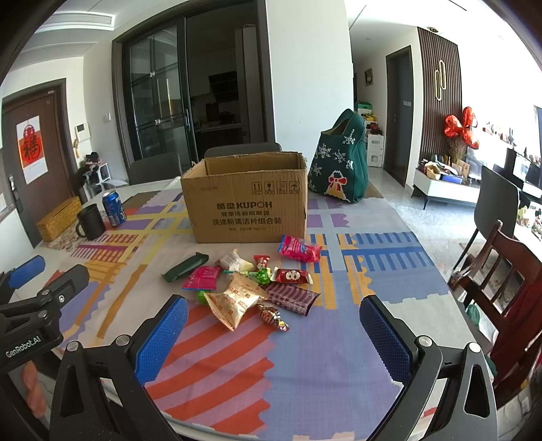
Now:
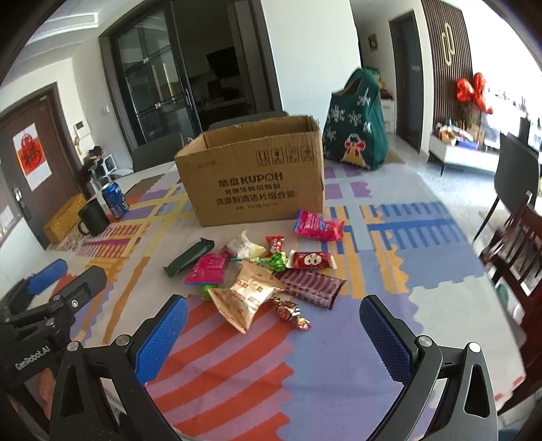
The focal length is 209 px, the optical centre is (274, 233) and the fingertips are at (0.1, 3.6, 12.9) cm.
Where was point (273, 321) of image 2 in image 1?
[257, 323]
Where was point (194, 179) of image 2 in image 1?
[196, 200]
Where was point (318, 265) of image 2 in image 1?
[297, 280]
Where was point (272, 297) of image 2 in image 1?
[258, 303]
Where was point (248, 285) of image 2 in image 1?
[238, 291]
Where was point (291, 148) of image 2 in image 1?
[281, 182]
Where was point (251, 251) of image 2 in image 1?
[241, 266]
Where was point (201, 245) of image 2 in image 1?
[196, 258]
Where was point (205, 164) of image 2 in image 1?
[207, 188]
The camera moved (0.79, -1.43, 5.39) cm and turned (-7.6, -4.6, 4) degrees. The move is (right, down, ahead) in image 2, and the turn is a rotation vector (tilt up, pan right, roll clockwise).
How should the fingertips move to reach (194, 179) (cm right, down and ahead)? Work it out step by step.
Match in image 1: (196, 200)
Lens distortion: small
With the camera's turn undone = (196, 200) rotated by (7.6, 4.6, -4) degrees = (210, 177)
Shift in x = 210 - 194 = 16 px
Pixels from centre = 210 - 274 = -64 px
Depth = (focal length * move right - pixels from centre * move ahead) / shift = (209 * 0.79 - (-64) * 5.39) / 16 = (165.11 - (-344.96)) / 16 = 510.07 / 16 = 31.9 cm
Right of the camera ~ -13.1 cm
Down from the camera ~ -9.0 cm
Offset = (right, down, depth) - fingertips = (-13.1, -9.0, 31.9) - (0.1, 3.6, 12.9) = (-13.2, -12.6, 19.0) cm
Is that point where the fingertips would close? no
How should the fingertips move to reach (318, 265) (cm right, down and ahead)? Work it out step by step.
Match in image 1: (297, 280)
Lens distortion: small
With the camera's turn undone = (297, 280) rotated by (7.6, 4.6, -4) degrees = (316, 250)
Shift in y = 250 - 265 = -15 px
Pixels from centre = 250 - 233 = 17 px
Depth = (focal length * move down - pixels from centre * move ahead) / shift = (209 * (-1.43) - 17 * 5.39) / (-15) = (-298.87 - 91.63) / (-15) = -390.5 / (-15) = 26.0 cm
Right of the camera ~ 5.7 cm
Down from the camera ~ 4.0 cm
Offset = (right, down, depth) - fingertips = (5.7, 4.0, 26.0) - (0.1, 3.6, 12.9) = (5.6, 0.4, 13.1) cm
Is that point where the fingertips would close? no
